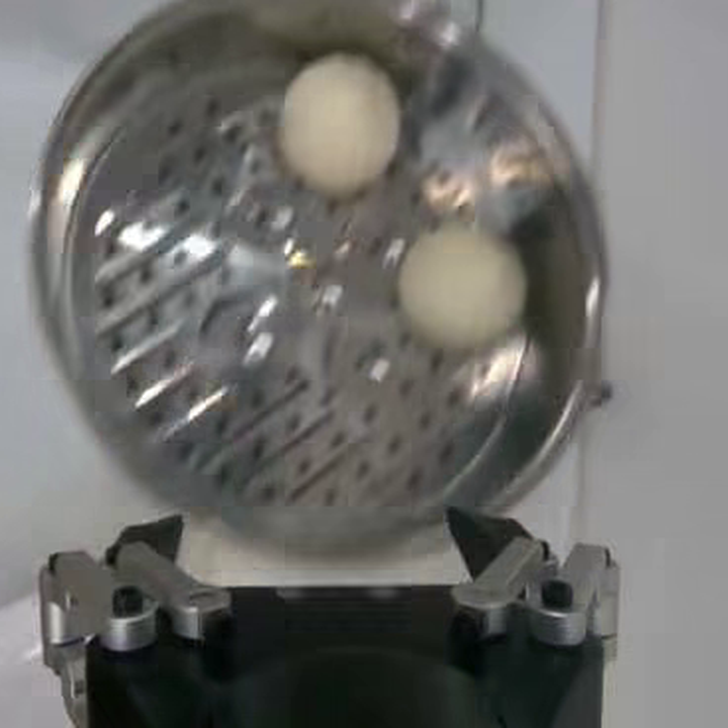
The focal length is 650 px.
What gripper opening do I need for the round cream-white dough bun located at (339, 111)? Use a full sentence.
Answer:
A grasp on the round cream-white dough bun located at (339, 111) requires a jaw opening of about 6.9 centimetres.
